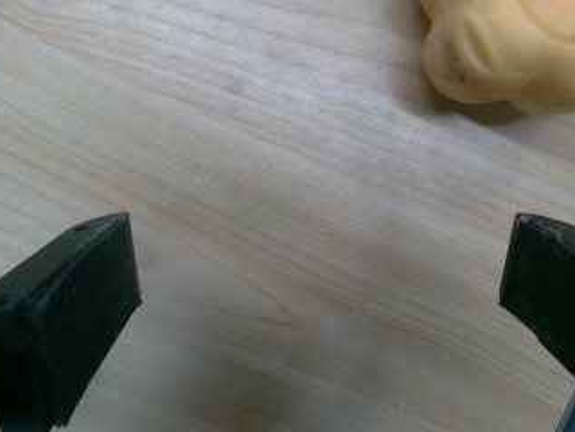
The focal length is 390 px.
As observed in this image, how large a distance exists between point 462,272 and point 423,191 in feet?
0.100

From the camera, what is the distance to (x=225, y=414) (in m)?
0.129

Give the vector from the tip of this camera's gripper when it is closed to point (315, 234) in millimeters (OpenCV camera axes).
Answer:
(-3, 0, 12)

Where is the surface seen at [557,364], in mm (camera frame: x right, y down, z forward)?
(94, 51, 132)

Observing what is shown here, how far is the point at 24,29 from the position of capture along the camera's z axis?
4.51 inches

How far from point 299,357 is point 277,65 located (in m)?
0.093

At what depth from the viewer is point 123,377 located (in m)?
0.127

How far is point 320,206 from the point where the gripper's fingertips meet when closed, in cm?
1.5

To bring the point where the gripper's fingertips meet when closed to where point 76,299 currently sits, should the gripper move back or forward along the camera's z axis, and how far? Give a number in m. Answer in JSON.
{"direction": "back", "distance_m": 0.045}

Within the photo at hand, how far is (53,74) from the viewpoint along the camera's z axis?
0.382 ft

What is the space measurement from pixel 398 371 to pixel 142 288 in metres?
0.088

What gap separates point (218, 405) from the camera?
128mm

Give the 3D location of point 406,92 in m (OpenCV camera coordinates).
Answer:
(0.038, -0.039, 0.121)

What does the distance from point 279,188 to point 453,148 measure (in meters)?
0.057

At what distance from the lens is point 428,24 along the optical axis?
4.72 inches

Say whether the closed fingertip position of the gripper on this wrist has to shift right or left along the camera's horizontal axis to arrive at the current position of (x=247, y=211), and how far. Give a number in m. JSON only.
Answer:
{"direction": "left", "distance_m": 0.024}

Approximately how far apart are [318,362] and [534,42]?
0.354 feet

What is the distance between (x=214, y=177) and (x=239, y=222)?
0.016 m

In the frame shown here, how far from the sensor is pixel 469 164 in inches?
4.90

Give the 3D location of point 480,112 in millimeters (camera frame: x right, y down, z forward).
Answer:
(62, -33, 123)

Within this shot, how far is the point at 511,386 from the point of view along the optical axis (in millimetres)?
132

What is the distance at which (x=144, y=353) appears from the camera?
0.126 meters
